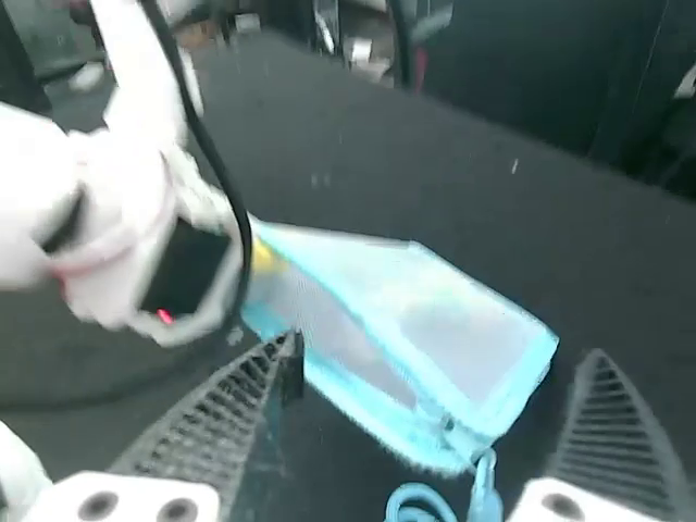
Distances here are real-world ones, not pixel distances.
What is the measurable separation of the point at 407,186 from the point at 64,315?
281 millimetres

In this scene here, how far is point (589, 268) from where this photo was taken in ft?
1.16

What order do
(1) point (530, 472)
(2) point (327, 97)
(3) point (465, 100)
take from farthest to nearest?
(3) point (465, 100) > (2) point (327, 97) > (1) point (530, 472)

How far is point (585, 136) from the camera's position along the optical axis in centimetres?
67.9

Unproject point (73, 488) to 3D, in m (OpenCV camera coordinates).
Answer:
(-0.040, 0.034, 0.073)

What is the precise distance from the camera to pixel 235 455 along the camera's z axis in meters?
0.08

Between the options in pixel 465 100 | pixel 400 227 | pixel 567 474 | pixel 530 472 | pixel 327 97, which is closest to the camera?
pixel 567 474

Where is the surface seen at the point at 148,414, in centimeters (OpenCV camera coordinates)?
(-11.6, 9.5, 29.7)

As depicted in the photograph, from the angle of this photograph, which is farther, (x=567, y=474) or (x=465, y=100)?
(x=465, y=100)

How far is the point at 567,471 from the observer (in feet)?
0.27

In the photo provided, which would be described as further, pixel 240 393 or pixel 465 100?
pixel 465 100

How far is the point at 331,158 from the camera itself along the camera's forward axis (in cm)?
45.4

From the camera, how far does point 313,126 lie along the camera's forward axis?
0.49m

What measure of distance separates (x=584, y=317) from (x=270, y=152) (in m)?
0.30

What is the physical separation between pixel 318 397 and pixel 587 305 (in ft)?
0.63

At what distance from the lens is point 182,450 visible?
84mm

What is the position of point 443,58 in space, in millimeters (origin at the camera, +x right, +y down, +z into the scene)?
(150, -293, 731)

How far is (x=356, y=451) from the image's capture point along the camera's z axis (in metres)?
0.28

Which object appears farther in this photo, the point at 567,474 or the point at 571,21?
the point at 571,21

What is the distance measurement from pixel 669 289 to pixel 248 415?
13.57 inches

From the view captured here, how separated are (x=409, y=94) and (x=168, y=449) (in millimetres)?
490

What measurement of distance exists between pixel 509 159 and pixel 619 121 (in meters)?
0.30

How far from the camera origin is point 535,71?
0.66m
